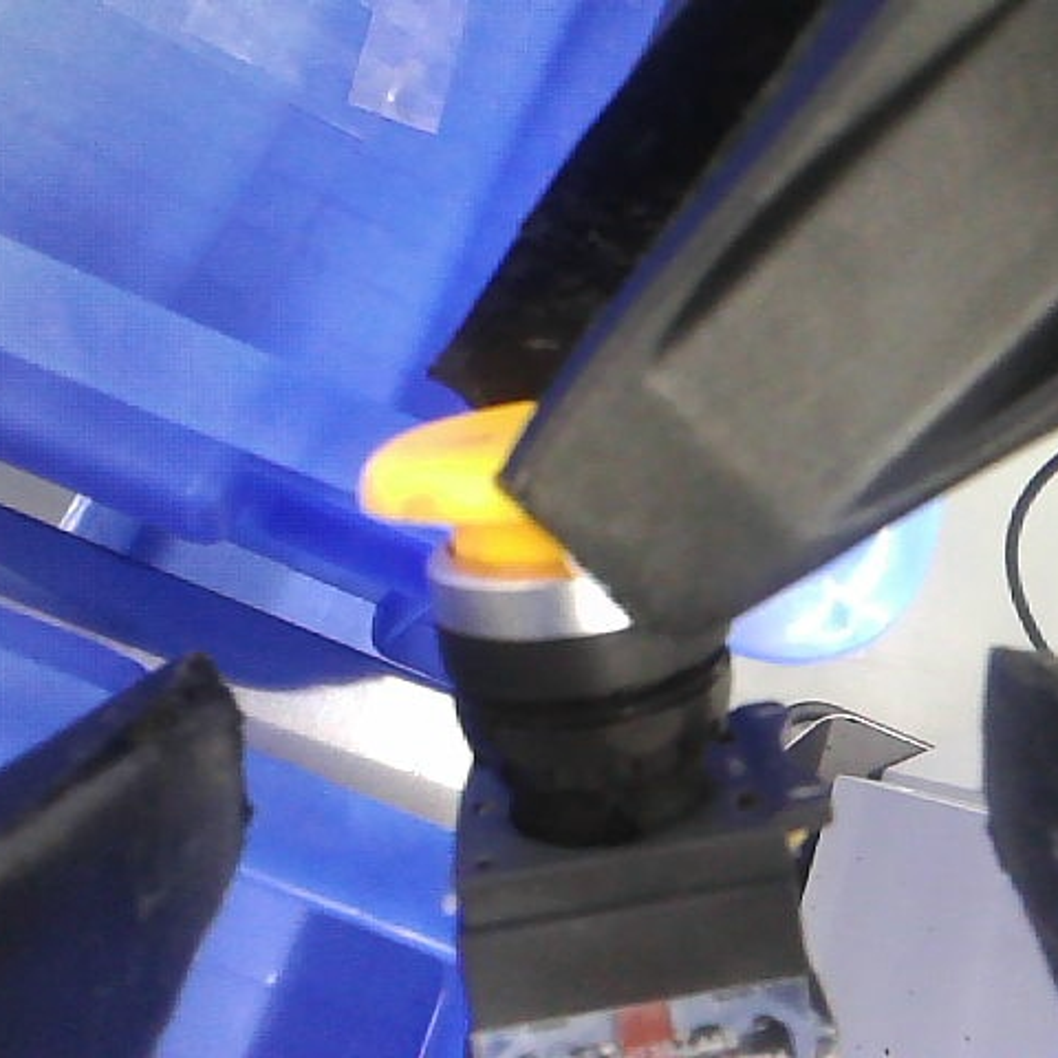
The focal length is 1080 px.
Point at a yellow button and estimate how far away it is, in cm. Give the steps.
Location: (433, 474)
Opposite edges: (440, 421), (474, 571)
Span in pixels = √((474 − 440)² + (571 − 421)²) = 154 px
True span ≈ 1.6 cm
Depth = focal length × true span ÷ span in pixels = 1080 × 1.6 ÷ 154 = 11.2 cm
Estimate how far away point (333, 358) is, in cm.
33.1
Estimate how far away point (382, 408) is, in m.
0.165
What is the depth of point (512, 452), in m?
0.084
